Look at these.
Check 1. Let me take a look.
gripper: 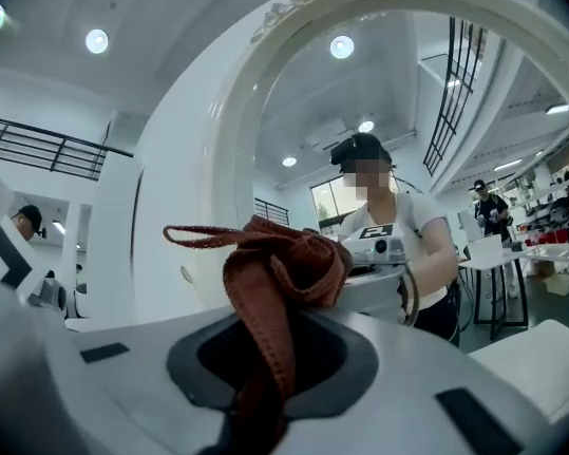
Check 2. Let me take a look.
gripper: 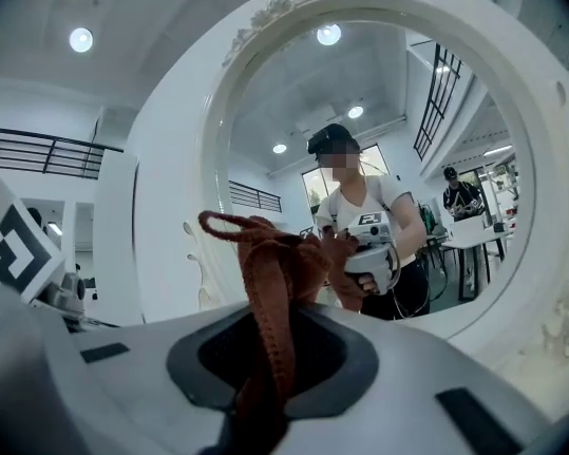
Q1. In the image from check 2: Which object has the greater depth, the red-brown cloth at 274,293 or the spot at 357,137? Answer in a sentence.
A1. Of the red-brown cloth at 274,293 and the spot at 357,137, the one sitting further away is the spot at 357,137.

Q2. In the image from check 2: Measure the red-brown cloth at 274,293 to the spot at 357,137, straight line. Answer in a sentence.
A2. The direct distance between the red-brown cloth at 274,293 and the spot at 357,137 works out to 666.1 centimetres.

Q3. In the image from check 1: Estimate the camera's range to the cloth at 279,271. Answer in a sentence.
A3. The range from the camera to the cloth at 279,271 is 8.6 centimetres.

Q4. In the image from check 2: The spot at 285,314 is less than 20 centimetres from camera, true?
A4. yes

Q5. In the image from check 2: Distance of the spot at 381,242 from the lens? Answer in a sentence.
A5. The camera is separated from the spot at 381,242 by 30.7 centimetres.

